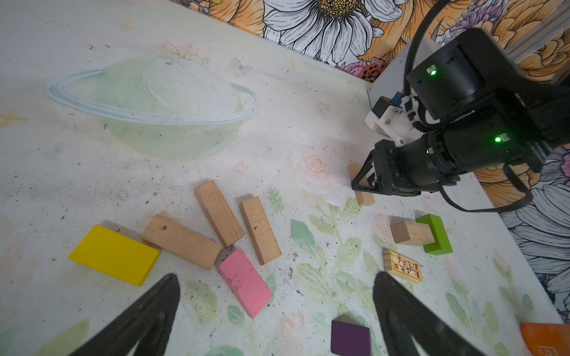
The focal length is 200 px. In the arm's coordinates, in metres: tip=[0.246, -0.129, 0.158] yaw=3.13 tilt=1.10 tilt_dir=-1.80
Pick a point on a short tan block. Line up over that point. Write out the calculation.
Short tan block: at (412, 232)
Going straight down, the gripper lands at: (220, 303)
Gap right in the picture ≈ 0.287 m
Gap up in the picture ≈ 0.091 m
Picture right, in the arm's axes = (cos(yaw), sin(yaw)) = (cos(3.13), sin(3.13)) = (-1.000, 0.012)
Picture up, in the arm's axes = (-sin(yaw), cos(yaw)) = (-0.012, -1.000)
Move = gap right × picture right + gap up × picture up = 0.287 × (-1.000, 0.012) + 0.091 × (-0.012, -1.000) = (-0.288, -0.088) m
Target = tip + move = (0.246, -0.129) + (-0.288, -0.088) = (-0.042, -0.217) m
Distance to move = √((-0.288)² + (-0.088)²) = 0.301 m
Lined up before the move (within 0.02 m)? 0.301 ≥ 0.02, so no
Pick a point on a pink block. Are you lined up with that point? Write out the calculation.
Pink block: at (245, 282)
Going straight down, the gripper lands at: (220, 303)
Gap right in the picture ≈ 0.021 m
Gap up in the picture ≈ 0.017 m
Picture right, in the arm's axes = (cos(yaw), sin(yaw)) = (cos(3.13), sin(3.13)) = (-1.000, 0.012)
Picture up, in the arm's axes = (-sin(yaw), cos(yaw)) = (-0.012, -1.000)
Move = gap right × picture right + gap up × picture up = 0.021 × (-1.000, 0.012) + 0.017 × (-0.012, -1.000) = (-0.021, -0.017) m
Target = tip + move = (0.246, -0.129) + (-0.021, -0.017) = (0.225, -0.146) m
Distance to move = √((-0.021)² + (-0.017)²) = 0.027 m
Lined up (within 0.02 m)? 0.027 ≥ 0.02, so no
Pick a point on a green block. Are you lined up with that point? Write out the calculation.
Green block: at (436, 234)
Going straight down, the gripper lands at: (220, 303)
Gap right in the picture ≈ 0.350 m
Gap up in the picture ≈ 0.095 m
Picture right, in the arm's axes = (cos(yaw), sin(yaw)) = (cos(3.13), sin(3.13)) = (-1.000, 0.012)
Picture up, in the arm's axes = (-sin(yaw), cos(yaw)) = (-0.012, -1.000)
Move = gap right × picture right + gap up × picture up = 0.350 × (-1.000, 0.012) + 0.095 × (-0.012, -1.000) = (-0.351, -0.091) m
Target = tip + move = (0.246, -0.129) + (-0.351, -0.091) = (-0.105, -0.220) m
Distance to move = √((-0.351)² + (-0.091)²) = 0.363 m
Lined up (within 0.02 m)? 0.363 ≥ 0.02, so no
